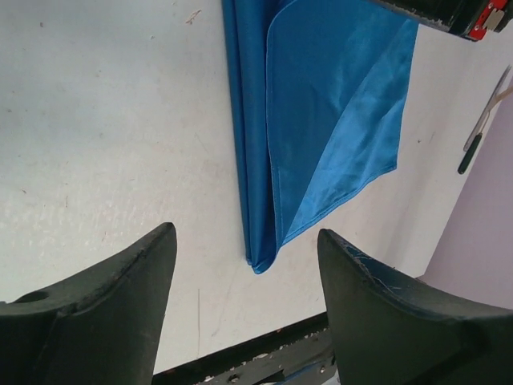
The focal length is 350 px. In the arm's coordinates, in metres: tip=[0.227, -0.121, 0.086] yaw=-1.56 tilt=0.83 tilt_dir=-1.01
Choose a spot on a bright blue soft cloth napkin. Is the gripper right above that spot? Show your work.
Bright blue soft cloth napkin: at (320, 52)
Where the gripper would land: (154, 179)
Error right in the picture: about 0.145 m
Error up in the picture: about 0.059 m
Picture right, in the arm's axes = (cos(yaw), sin(yaw)) = (cos(-1.56), sin(-1.56)) = (0.011, -1.000)
Picture up, in the arm's axes = (-sin(yaw), cos(yaw)) = (1.000, 0.011)
Move = error right * picture right + error up * picture up = 0.145 * (0.011, -1.000) + 0.059 * (1.000, 0.011) = (0.061, -0.144) m
Target = tip + move = (0.227, -0.121) + (0.061, -0.144) = (0.288, -0.265) m
Distance to move = sqrt(0.061^2 + (-0.144)^2) = 0.156 m
Lined up (within 0.02 m)? 0.156 >= 0.02, so no
